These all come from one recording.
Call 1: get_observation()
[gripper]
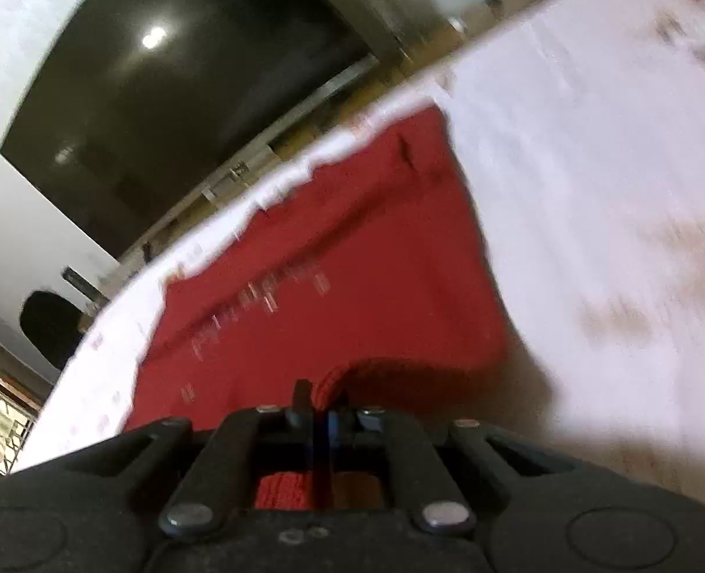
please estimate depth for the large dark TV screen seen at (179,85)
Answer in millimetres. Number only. 1015
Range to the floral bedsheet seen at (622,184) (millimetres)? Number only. 242
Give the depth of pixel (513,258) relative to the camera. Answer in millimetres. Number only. 269
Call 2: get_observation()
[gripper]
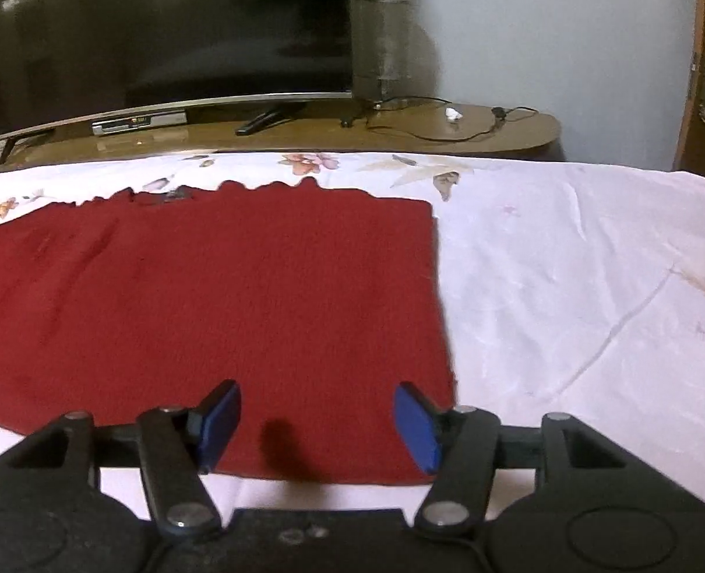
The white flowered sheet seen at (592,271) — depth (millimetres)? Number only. 295
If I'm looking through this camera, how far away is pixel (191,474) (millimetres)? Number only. 66
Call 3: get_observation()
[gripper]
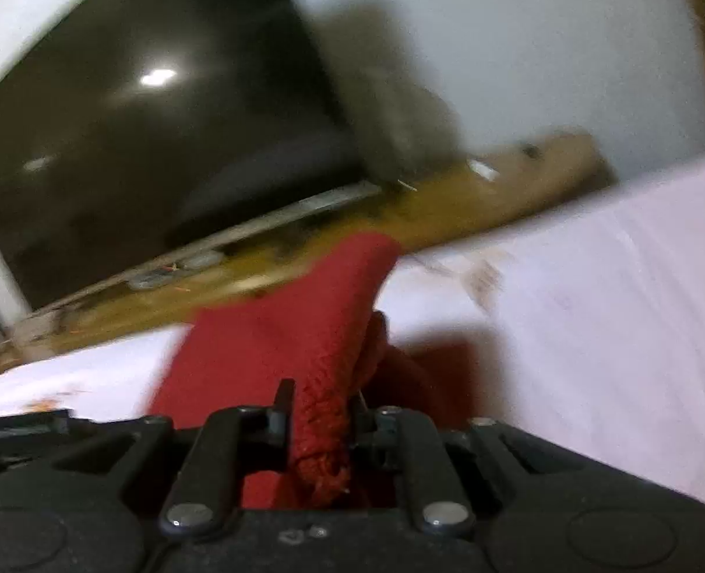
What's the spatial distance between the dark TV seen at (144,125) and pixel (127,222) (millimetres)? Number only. 257
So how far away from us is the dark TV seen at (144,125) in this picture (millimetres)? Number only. 833
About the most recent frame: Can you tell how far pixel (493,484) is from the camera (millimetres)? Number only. 68
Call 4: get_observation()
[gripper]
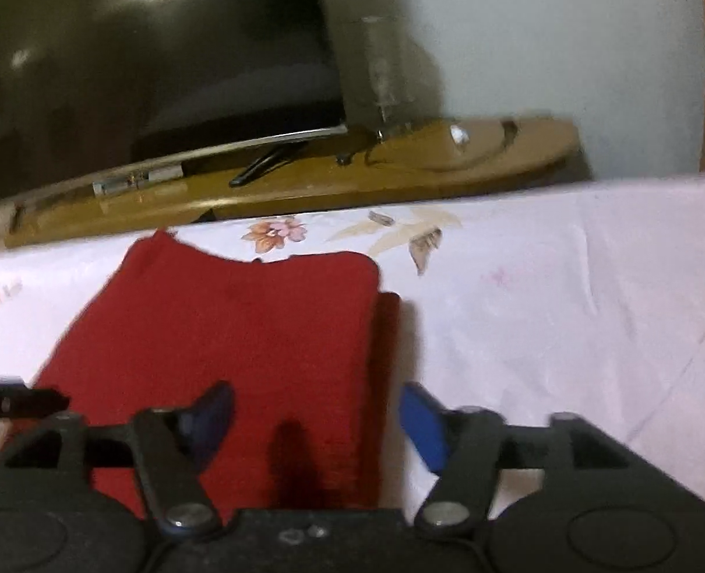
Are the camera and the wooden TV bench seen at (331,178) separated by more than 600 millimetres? Yep.
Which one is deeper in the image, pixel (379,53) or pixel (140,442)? pixel (379,53)
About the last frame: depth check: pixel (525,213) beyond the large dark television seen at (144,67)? Nope.
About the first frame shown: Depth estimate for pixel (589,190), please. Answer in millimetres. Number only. 258
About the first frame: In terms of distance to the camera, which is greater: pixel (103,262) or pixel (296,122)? pixel (103,262)
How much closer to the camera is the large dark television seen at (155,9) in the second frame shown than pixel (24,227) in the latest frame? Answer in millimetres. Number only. 219
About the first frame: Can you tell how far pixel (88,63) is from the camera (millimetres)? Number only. 939
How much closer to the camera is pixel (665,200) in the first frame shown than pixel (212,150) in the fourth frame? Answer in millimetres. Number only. 665
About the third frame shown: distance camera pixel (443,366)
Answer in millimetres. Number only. 280
